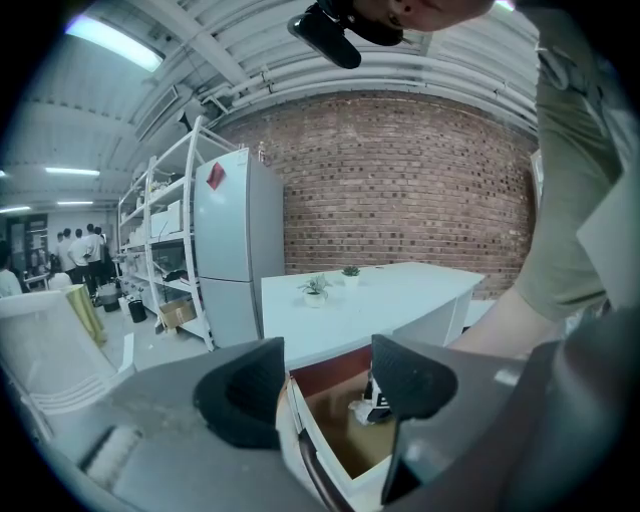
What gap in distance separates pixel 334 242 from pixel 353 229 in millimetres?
195

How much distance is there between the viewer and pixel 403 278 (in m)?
0.679

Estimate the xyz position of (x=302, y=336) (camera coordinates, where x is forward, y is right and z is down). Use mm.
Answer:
(287, -36, 166)

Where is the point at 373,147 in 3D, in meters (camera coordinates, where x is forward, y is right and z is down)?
(1.082, 0.452, -0.929)

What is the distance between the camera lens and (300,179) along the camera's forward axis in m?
1.268

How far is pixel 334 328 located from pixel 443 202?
137.1 centimetres

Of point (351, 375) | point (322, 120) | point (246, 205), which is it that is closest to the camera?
point (351, 375)

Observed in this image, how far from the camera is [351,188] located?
1.182 metres

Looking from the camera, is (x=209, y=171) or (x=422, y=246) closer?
(x=209, y=171)

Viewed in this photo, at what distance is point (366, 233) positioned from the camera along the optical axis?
3.962ft

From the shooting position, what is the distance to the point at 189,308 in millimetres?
1179

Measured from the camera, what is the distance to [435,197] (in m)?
1.027

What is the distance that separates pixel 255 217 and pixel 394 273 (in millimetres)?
894

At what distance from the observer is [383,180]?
111.2 cm

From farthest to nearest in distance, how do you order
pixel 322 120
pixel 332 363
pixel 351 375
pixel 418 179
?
pixel 322 120 → pixel 418 179 → pixel 351 375 → pixel 332 363

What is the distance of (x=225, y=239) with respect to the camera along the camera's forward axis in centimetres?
84.2

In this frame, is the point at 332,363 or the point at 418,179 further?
the point at 418,179

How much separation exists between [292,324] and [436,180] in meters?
1.476

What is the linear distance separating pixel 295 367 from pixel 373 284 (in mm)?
475

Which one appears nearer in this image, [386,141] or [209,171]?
[209,171]

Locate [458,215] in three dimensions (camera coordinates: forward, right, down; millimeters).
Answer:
(994, 1185, -352)

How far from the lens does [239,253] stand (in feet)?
2.740

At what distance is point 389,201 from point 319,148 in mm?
776
